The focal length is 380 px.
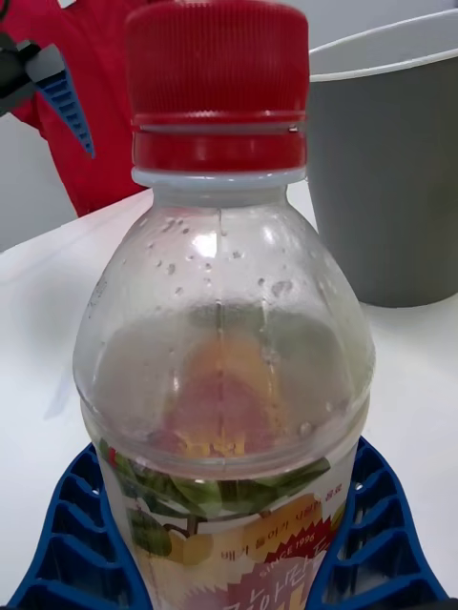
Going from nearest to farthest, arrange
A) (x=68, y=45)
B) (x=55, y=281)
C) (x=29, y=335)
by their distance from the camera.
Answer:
(x=29, y=335) < (x=55, y=281) < (x=68, y=45)

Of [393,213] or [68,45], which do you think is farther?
[68,45]

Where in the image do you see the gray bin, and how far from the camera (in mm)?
[391, 181], 294 mm

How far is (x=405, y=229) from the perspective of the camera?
32.2cm

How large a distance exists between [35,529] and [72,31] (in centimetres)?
84.6

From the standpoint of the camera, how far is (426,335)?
0.353 m

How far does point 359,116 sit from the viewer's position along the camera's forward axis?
267 millimetres

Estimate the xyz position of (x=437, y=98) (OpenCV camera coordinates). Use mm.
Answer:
(141, -139, 246)

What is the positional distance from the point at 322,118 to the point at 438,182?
104 millimetres

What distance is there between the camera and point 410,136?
0.871 ft

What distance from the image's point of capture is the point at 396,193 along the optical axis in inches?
11.83

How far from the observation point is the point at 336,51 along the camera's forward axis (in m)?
0.386

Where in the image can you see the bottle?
(223, 335)

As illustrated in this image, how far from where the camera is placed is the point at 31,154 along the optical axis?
39.45 inches

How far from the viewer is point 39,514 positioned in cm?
29.9

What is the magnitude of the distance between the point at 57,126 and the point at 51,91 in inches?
21.46

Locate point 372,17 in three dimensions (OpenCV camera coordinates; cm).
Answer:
(37.7, -74.3, 94.6)

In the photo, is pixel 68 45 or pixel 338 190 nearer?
pixel 338 190

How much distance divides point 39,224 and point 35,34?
1.723 ft
